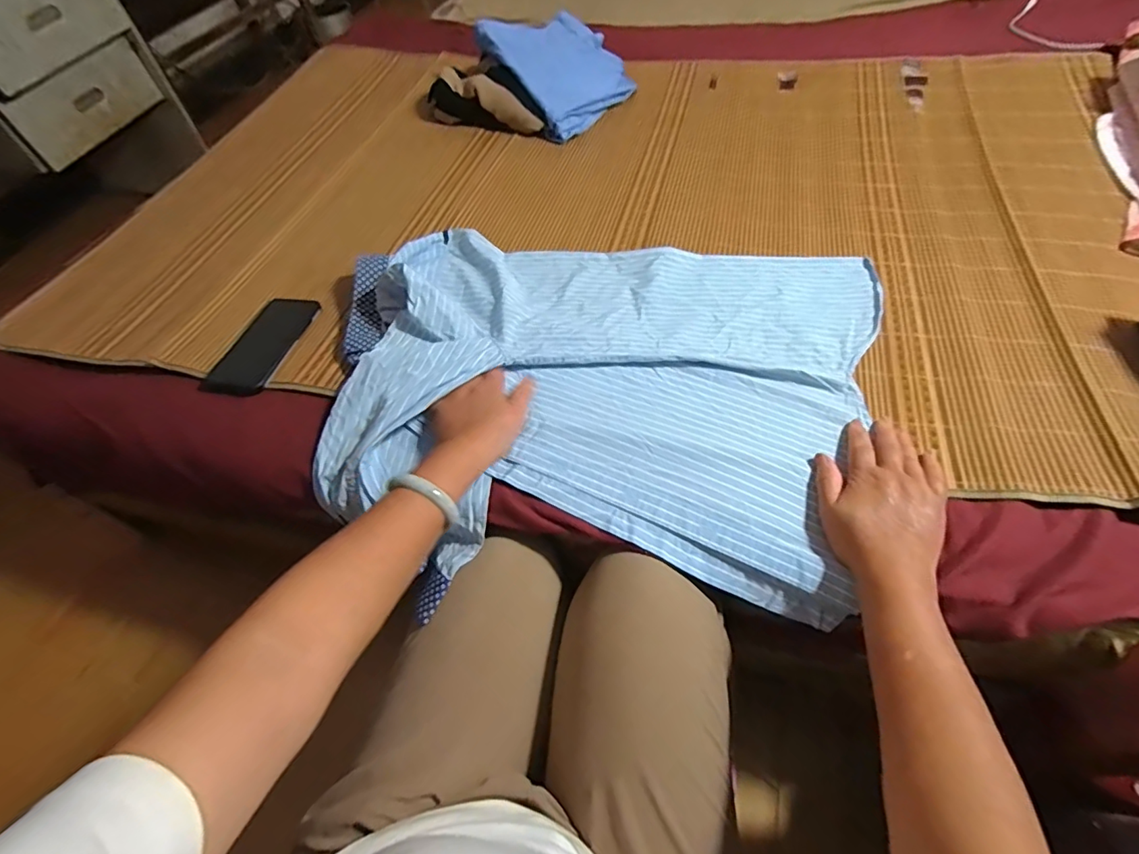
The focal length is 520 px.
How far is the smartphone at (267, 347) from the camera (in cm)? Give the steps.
Edges: (304, 300), (223, 394)
Physical span across the line of sight ≈ 16.2 cm
Span in the image = √((304 − 223)² + (394 − 300)²) = 124 px
Distance from the camera = focal length × physical span ÷ span in the image = 520 × 16.2 ÷ 124 = 67.9 cm
